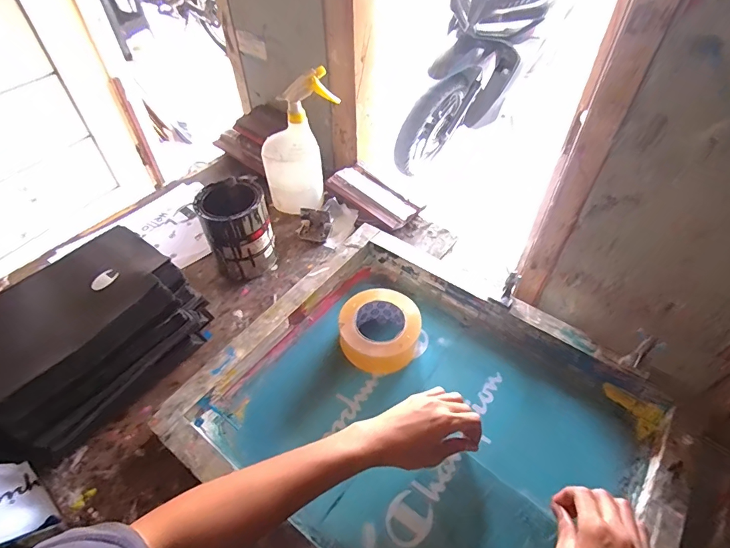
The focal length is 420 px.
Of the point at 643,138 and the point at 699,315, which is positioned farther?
the point at 699,315

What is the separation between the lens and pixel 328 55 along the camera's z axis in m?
0.754

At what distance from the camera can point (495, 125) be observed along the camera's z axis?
1.969 m

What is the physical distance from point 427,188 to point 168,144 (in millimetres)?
1281

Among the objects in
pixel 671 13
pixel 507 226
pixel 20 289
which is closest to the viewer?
pixel 671 13

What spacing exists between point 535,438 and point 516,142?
70.42 inches

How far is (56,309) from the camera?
1.788ft

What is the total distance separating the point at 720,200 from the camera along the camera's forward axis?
503 mm

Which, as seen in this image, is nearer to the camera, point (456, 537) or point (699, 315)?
point (456, 537)

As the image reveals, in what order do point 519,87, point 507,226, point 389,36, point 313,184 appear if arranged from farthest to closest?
point 507,226, point 519,87, point 389,36, point 313,184

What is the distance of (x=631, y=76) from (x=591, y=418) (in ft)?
1.457

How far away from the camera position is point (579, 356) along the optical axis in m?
0.598

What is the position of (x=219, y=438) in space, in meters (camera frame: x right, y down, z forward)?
(-0.195, 0.221, 0.559)

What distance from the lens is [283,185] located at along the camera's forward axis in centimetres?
80.3

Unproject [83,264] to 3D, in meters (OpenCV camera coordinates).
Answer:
(-0.386, -0.013, 0.571)

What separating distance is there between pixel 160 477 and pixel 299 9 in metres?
0.783

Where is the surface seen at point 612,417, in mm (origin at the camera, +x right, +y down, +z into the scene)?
(346, 201, 583)

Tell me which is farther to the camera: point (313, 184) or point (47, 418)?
point (313, 184)

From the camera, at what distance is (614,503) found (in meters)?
0.420

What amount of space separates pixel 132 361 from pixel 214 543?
266 millimetres

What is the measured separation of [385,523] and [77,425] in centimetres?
39.0

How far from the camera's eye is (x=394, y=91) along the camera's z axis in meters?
1.727

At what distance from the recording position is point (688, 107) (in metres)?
0.472
